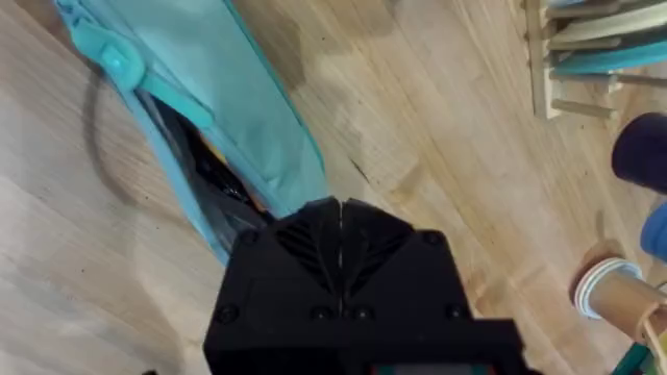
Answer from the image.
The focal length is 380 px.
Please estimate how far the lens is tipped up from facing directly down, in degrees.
27°
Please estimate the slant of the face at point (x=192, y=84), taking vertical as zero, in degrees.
39°
